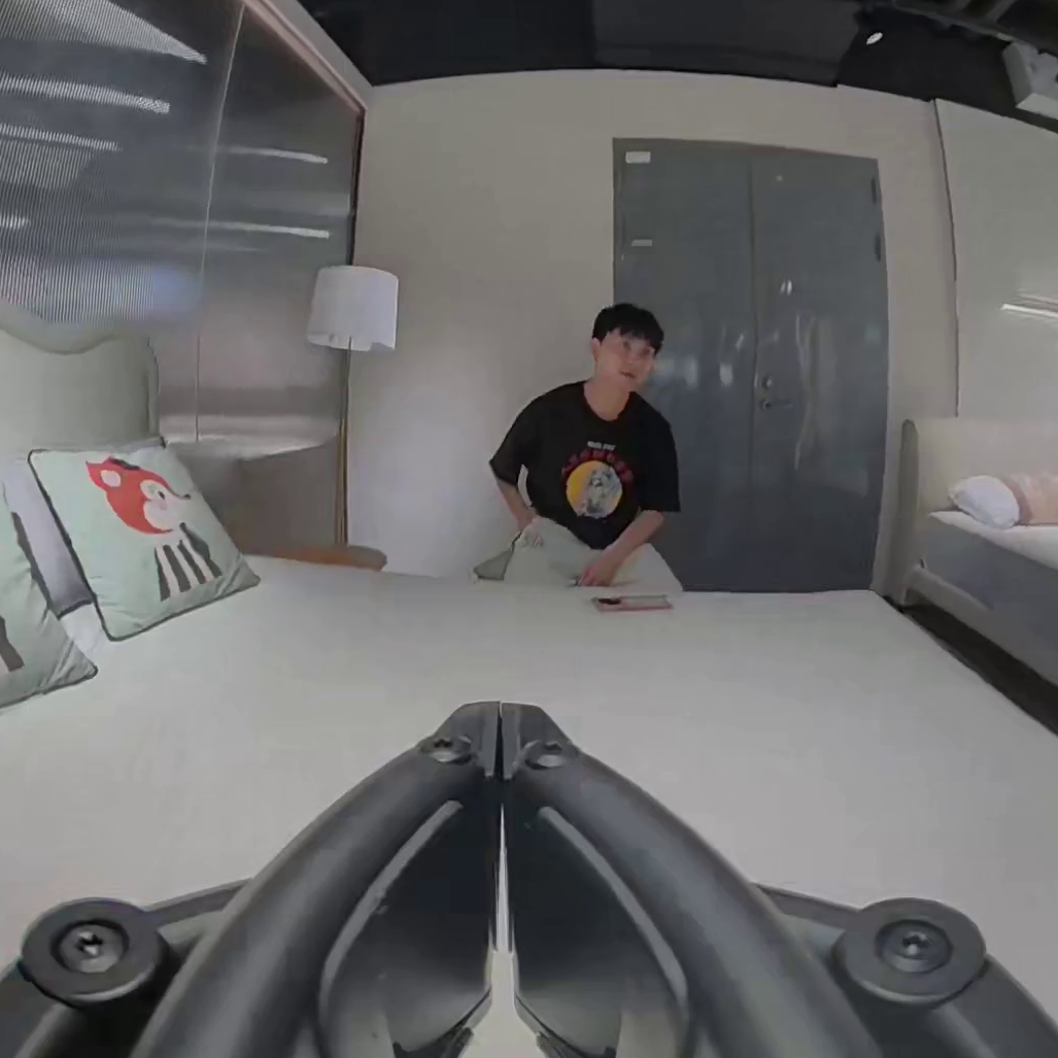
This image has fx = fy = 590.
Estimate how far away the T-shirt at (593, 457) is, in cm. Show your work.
True span ≈ 48.6 cm
Opposite edges: (529, 403), (654, 510)
Span in pixels = √((654 - 529)² + (510 - 403)²) = 165 px
Depth = focal length × true span / span in pixels = 590 × 48.6 / 165 = 173.8 cm
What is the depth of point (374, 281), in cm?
219.3
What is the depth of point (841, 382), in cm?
264.8
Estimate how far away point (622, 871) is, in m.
0.064
